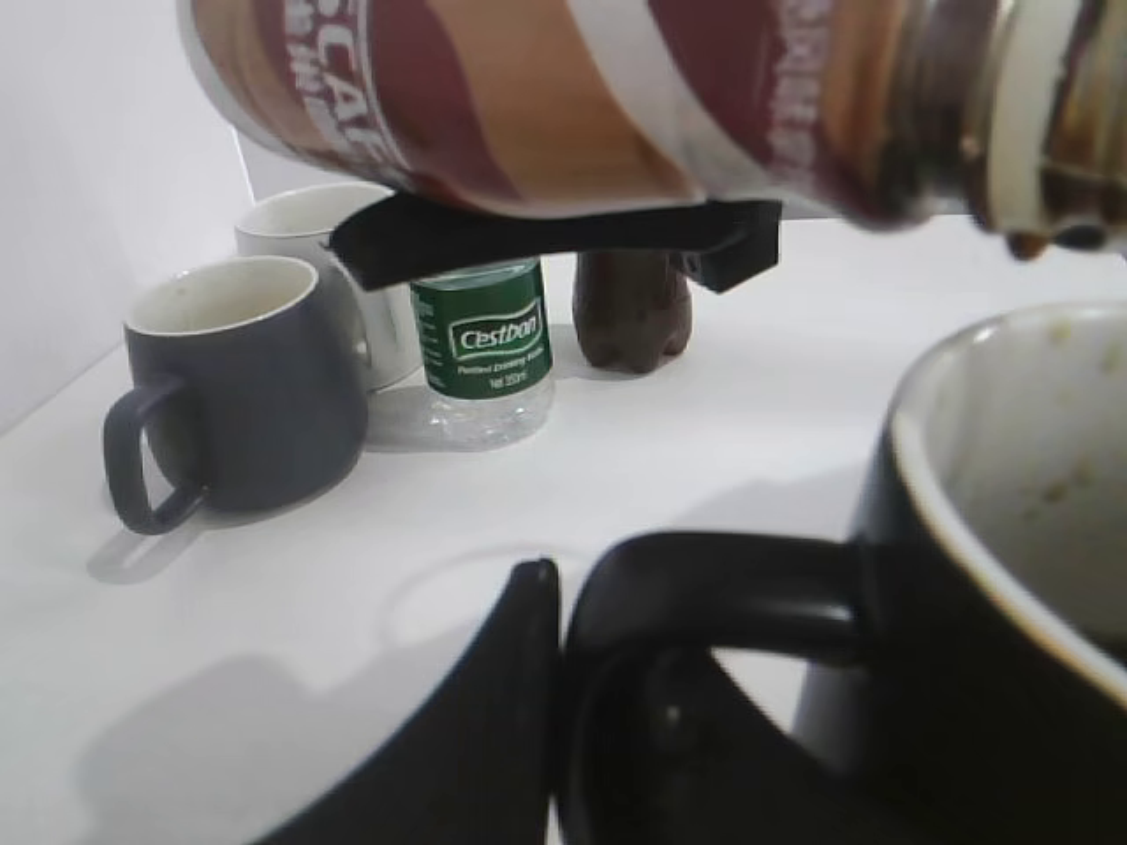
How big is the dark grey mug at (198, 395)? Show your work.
Real span ≈ 10.0 cm
Edge pixels: (108, 416), (357, 360)
Apparent span = √((357 − 108)² + (416 − 360)²) = 255 px
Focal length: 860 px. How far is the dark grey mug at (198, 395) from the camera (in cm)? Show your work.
Depth = focal length × real span ÷ apparent span = 860 × 10.0 ÷ 255 = 33.7 cm
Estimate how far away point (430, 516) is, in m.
0.350
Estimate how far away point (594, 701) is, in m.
0.089
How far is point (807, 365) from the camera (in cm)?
43.0
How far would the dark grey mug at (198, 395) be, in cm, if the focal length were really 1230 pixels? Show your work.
Depth = focal length × real span ÷ apparent span = 1230 × 10.0 ÷ 255 = 48.2 cm
